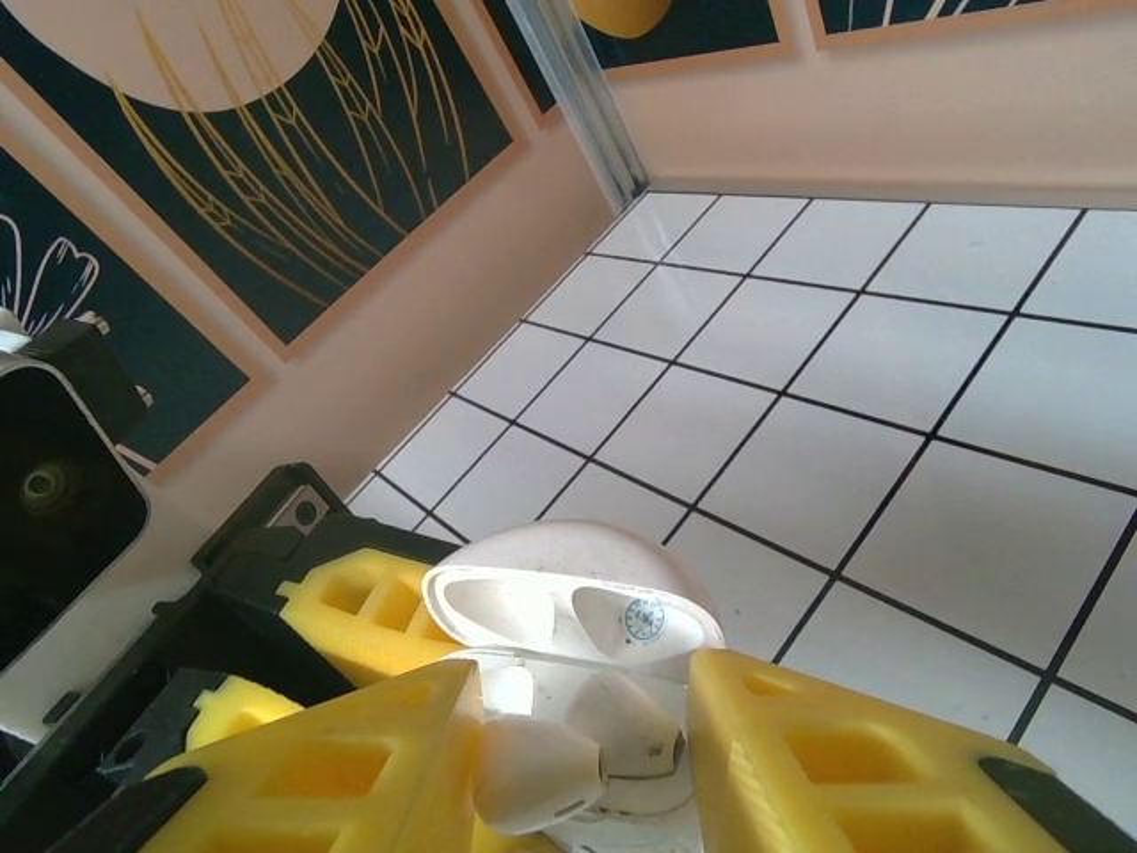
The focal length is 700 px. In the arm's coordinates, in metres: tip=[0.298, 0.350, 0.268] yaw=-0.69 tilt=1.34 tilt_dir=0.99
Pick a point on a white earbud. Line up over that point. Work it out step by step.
White earbud: pixel (539, 768)
Going straight down, the gripper lands at: (594, 704)
Error right in the image ~ -0.006 m
Error up in the image ~ -0.008 m
Image right, in the arm's axes = (cos(yaw), sin(yaw)) = (cos(-0.69), sin(-0.69)) = (0.771, -0.637)
Image up, in the arm's axes = (-sin(yaw), cos(yaw)) = (0.637, 0.771)
Move = error right * image right + error up * image up = -0.006 * (0.771, -0.637) + (-0.008) * (0.637, 0.771) = (-0.010, -0.002) m
Goal = tip + move = (0.298, 0.350) + (-0.010, -0.002) = (0.288, 0.348) m
Distance to move = sqrt((-0.010)**2 + (-0.002)**2) = 0.010 m
Lined up to begin with (within 0.02 m)? 0.010 < 0.02, so yes
